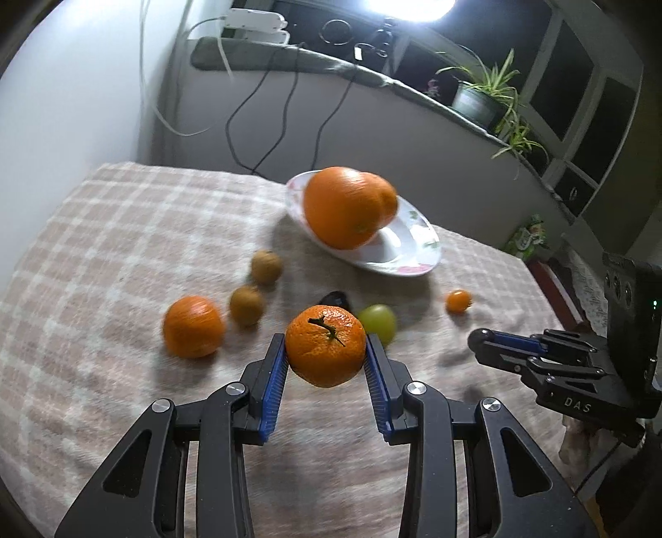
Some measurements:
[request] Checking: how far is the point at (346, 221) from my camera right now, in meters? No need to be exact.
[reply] 0.17
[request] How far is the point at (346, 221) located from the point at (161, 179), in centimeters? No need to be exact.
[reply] 23
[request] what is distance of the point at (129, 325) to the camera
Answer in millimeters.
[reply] 130
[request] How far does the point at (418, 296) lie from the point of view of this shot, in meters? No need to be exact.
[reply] 0.24
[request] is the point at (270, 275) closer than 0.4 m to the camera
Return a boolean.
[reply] True
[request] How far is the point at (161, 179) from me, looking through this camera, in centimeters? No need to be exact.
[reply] 24
